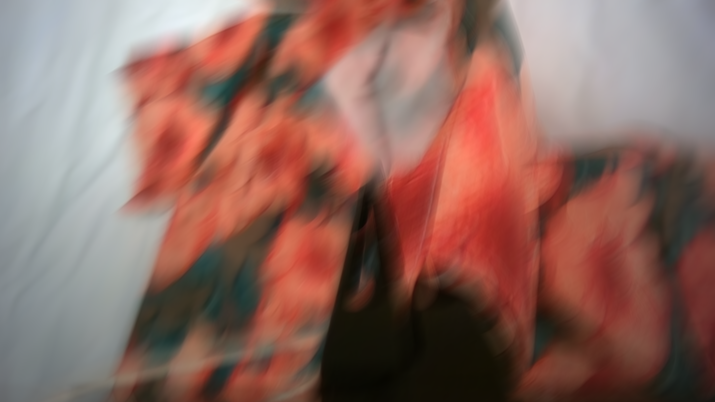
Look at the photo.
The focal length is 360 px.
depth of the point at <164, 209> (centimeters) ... 37.2
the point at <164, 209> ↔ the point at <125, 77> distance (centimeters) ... 16.7
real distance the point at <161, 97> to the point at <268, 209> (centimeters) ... 18.5
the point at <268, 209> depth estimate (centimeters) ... 34.4
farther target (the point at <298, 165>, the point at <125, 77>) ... point at <125, 77>
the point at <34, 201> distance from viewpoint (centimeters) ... 40.3
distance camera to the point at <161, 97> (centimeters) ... 39.2
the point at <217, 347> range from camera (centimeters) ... 33.3
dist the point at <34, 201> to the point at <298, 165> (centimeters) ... 31.9
